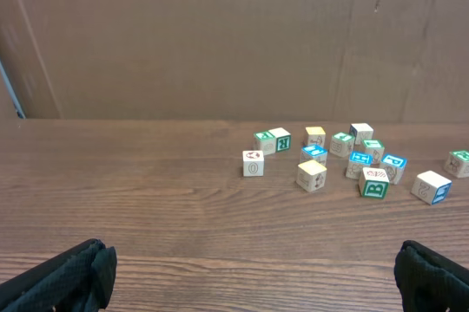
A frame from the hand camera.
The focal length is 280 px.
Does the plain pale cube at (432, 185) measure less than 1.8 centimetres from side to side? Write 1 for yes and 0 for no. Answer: 0
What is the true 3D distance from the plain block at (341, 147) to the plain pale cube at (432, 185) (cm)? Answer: 14.7 centimetres
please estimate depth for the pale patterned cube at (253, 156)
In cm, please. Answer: 42.7 centimetres
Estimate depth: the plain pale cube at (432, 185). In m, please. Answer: 0.364 metres
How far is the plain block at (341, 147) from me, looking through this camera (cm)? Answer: 47.6 centimetres
